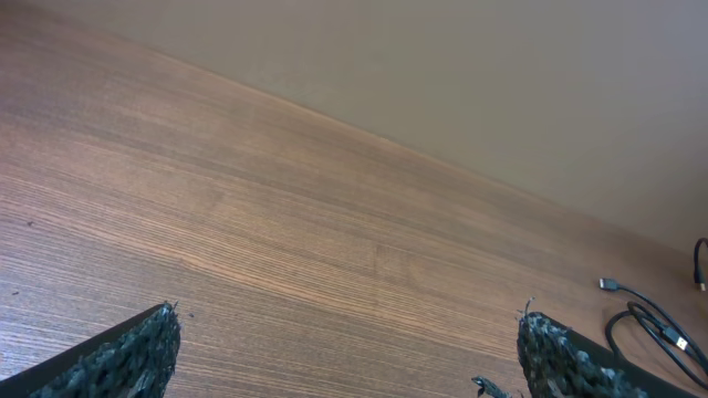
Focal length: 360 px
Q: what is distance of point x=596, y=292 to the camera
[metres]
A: 0.472 metres.
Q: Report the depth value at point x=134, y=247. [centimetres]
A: The depth is 26.4 centimetres.
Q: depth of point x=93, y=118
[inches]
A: Roughly 14.2 inches from the viewpoint.
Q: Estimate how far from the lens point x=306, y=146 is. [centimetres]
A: About 48.3 centimetres from the camera.
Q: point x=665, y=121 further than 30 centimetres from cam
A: Yes.
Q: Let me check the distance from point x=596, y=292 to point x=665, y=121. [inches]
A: approx 13.4 inches
